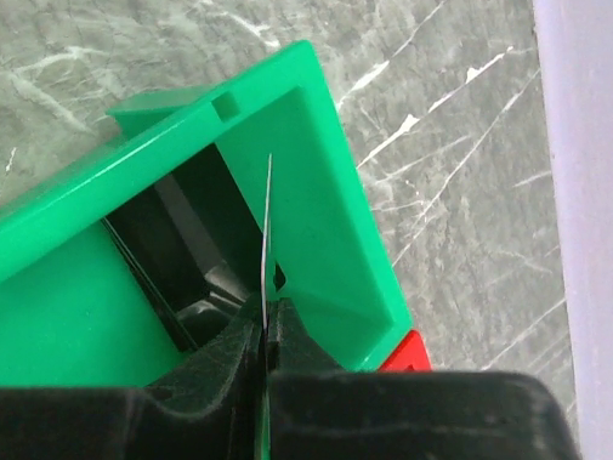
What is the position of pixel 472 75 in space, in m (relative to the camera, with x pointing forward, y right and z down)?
(0.331, 0.113, -0.105)

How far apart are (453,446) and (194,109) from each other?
10.7 cm

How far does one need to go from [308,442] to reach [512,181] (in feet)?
1.306

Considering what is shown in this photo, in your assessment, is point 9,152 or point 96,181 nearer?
point 96,181

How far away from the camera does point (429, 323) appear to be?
1.129 ft

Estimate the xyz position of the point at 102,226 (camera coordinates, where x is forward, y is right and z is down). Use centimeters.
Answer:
(18.3, -7.9, -0.1)

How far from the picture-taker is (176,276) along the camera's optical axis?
0.199 meters

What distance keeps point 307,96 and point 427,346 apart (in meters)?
0.256

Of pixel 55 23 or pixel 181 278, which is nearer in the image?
pixel 55 23

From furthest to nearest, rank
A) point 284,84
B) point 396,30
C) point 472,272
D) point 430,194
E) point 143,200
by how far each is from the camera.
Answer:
point 472,272, point 430,194, point 396,30, point 143,200, point 284,84

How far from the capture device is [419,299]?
0.332 metres

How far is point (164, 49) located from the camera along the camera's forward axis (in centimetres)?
19.2

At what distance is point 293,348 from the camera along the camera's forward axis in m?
0.096

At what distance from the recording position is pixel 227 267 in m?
0.212

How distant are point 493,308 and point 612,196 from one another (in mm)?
152

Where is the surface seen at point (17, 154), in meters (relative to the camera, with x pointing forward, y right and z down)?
(0.163, -0.101, -0.026)

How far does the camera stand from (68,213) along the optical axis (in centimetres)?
10.4

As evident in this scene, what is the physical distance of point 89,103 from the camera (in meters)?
0.176

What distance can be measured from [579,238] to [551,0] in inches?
8.85

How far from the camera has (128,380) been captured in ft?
0.659

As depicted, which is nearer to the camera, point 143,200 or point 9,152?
point 9,152

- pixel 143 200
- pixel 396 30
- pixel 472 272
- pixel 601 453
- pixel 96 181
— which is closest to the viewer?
pixel 96 181

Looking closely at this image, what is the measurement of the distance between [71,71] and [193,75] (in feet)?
0.161
